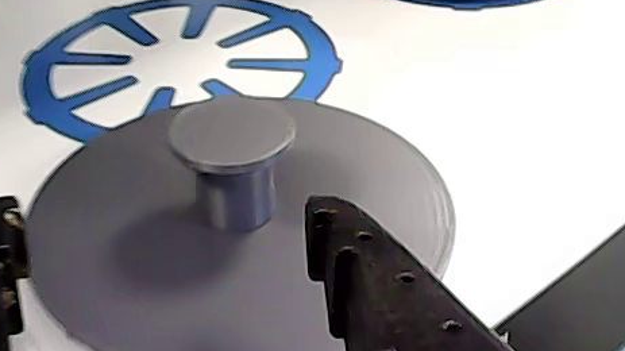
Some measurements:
A string stretched from the white counter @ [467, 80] to the central knob @ [234, 159] would measure 10.1cm.
The white counter lies at roughly 25.3cm from the camera.
Width-wise, the central knob comes in at 2.3cm.
From the viewpoint of this photo, the lid is 19.0cm away.
From the viewpoint of this photo, the central knob is 17.9cm away.
